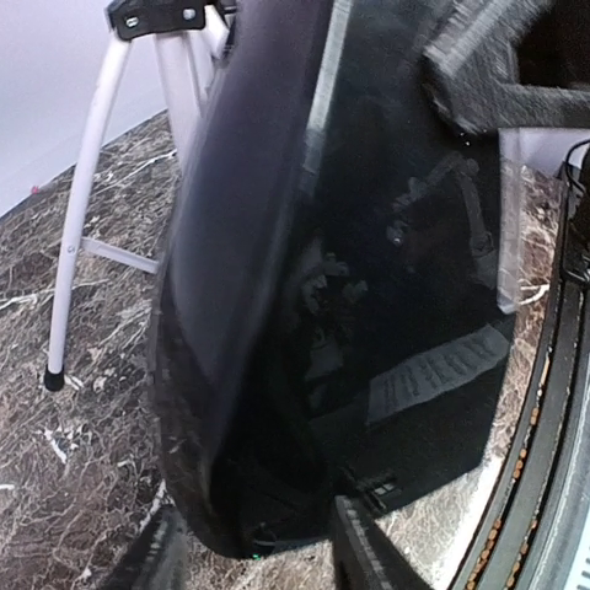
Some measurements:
20 inches forward along the gripper axis — would that still leave it short of the stand leg at column 117, row 54? Write 1 for yes and 0 for no.
0
lateral/vertical alignment correction for the stand leg at column 117, row 54
Round it.
It needs 3 inches to the left and 5 inches up.
Distance and direction, both horizontal and vertical, from the gripper's aim to the black joint at column 133, row 19? Round it.
About 3 inches to the left and 6 inches up.
